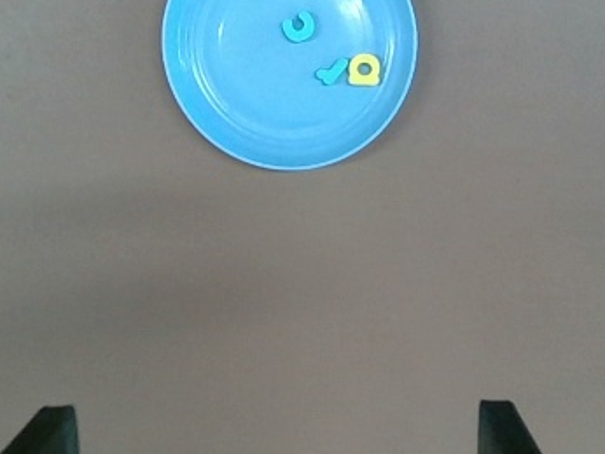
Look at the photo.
Query: How far is the blue plate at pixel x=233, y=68 from the fingertips, broken down into sideways, up-down and forward-back?
Result: 6.5 centimetres left, 10.4 centimetres up, 39.4 centimetres forward.
